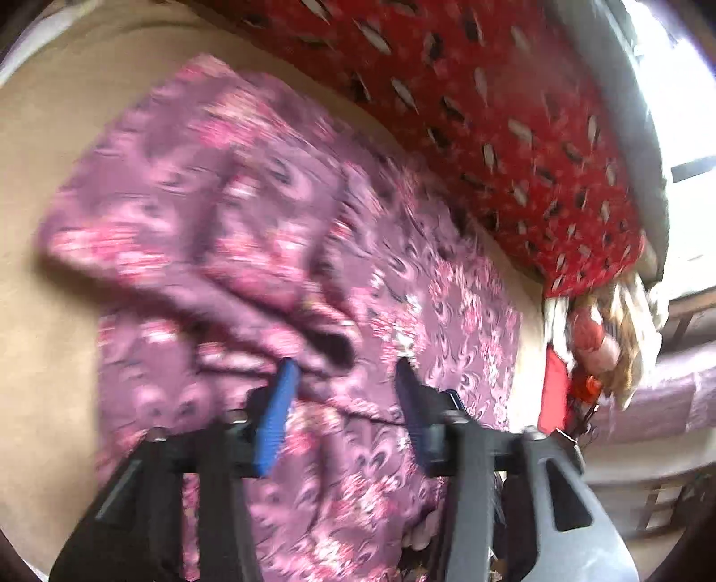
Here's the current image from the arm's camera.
The camera sees the garment at <492, 112> at a depth of 22.6 cm.
A string stretched from the spot at <524, 231> to the garment at <492, 112> would measure 21.8 cm.
Compared with the spot at <524, 121>, the spot at <506, 349> is farther from the lens by 9.0 cm.
The actual distance between the spot at <524, 121> and the spot at <506, 349> is close to 28.0 cm.
From the viewpoint of this photo, the spot at <270, 113> is 15.8 cm away.
Relative to the camera, the spot at <321, 57> sits at a depth of 21.3 cm.
